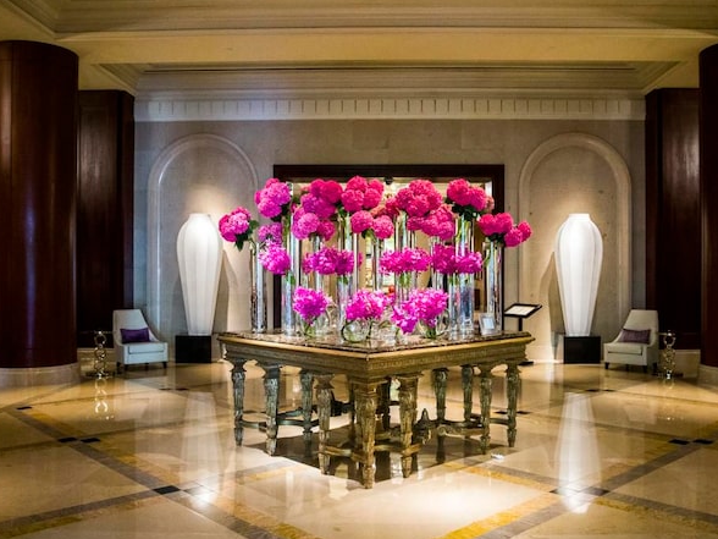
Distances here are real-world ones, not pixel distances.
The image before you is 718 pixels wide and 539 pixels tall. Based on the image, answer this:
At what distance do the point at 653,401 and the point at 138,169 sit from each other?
784cm

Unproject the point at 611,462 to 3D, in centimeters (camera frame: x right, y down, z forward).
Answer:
(165, 126, 461)

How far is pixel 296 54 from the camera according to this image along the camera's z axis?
326 inches

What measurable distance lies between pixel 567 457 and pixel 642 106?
7240 millimetres

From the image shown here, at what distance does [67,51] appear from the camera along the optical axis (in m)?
8.21

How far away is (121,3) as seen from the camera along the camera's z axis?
7656mm

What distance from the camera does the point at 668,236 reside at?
9654 millimetres

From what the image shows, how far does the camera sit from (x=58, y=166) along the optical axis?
801 centimetres

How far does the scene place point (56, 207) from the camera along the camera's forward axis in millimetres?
7992

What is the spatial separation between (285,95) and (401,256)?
6701 millimetres

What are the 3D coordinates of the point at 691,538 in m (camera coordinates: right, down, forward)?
(1.53, 1.24, 3.23)

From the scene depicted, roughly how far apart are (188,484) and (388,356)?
54.9 inches

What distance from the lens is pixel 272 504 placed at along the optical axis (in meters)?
3.81

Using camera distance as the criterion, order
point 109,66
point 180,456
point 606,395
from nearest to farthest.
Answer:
point 180,456 → point 606,395 → point 109,66

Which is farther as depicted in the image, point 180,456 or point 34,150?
point 34,150

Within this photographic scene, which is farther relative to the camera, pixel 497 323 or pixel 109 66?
pixel 109 66

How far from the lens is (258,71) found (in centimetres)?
1029

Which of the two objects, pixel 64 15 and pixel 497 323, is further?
pixel 64 15

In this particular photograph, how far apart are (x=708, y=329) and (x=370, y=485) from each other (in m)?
5.25

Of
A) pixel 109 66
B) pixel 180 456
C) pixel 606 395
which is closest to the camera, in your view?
pixel 180 456

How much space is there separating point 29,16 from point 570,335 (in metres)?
7.70

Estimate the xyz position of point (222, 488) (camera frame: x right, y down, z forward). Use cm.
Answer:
(-77, 124, 412)

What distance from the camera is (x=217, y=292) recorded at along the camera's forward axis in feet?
35.2
